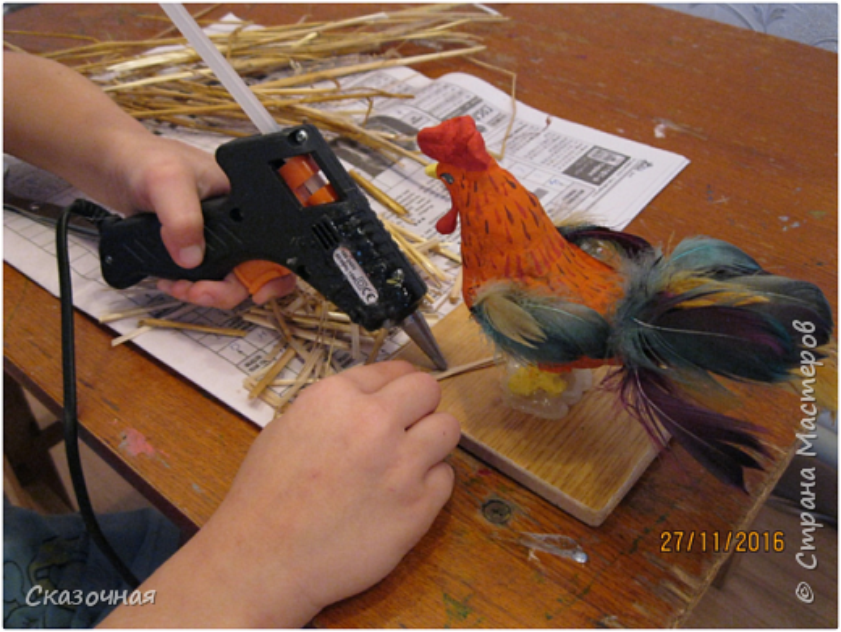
which one closer to camera, the black hot glue gun or the rooster figurine? Answer: rooster figurine
For the blue feather at 553,327, is its width over 0.01 metres? Answer yes or no. Answer: Yes
distance from camera to the black power cord? Report lengths in meters. Answer: 0.42
I wonder which is bigger, the rooster figurine or the black hot glue gun. Answer: rooster figurine
